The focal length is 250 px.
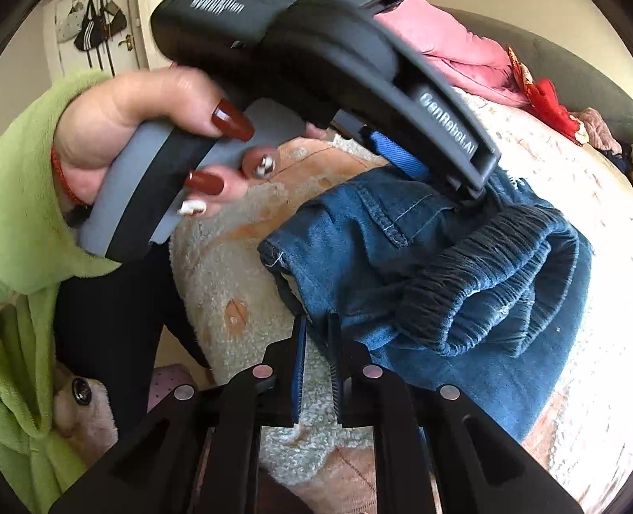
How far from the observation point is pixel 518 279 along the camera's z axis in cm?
8.5

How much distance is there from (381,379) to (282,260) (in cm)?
6.6

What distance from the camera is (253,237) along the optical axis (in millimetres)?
168

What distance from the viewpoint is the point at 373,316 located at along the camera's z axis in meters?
0.10

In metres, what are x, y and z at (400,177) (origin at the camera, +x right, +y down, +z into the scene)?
(0.055, -0.052, 0.154)

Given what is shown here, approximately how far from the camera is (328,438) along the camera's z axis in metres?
0.10

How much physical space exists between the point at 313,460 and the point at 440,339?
0.09 meters

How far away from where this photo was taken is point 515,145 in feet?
0.91

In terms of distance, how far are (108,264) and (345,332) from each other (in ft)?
0.36

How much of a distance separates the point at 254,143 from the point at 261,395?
0.09 meters

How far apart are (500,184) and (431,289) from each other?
0.10 m

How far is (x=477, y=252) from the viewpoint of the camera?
93 millimetres

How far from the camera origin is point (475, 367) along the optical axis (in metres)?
0.10

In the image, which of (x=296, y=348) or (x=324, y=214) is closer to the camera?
(x=296, y=348)

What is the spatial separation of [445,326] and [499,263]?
0.04 m

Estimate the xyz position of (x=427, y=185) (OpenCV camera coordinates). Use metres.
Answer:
(0.063, -0.041, 0.131)

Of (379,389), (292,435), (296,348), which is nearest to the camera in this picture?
(379,389)

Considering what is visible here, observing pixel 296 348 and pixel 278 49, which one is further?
pixel 296 348

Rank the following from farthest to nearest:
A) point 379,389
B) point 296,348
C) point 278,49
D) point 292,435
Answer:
point 292,435 > point 296,348 > point 379,389 > point 278,49

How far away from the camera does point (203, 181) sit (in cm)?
7.8

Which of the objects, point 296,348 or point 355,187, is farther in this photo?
point 355,187

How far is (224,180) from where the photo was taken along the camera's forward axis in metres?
0.08

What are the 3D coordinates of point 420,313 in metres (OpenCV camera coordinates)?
(0.041, 0.022, 0.092)
